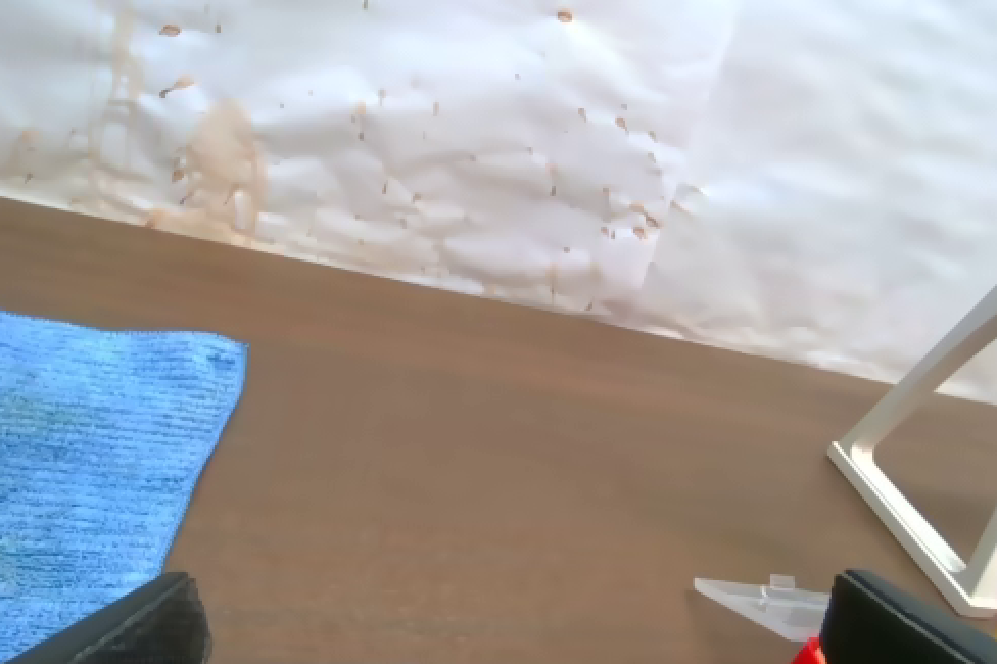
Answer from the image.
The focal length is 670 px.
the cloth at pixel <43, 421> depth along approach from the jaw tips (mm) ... 200
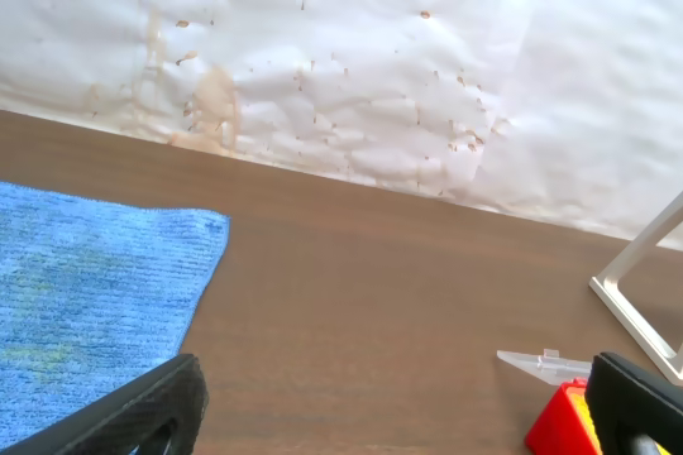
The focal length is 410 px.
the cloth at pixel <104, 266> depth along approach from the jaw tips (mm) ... 198
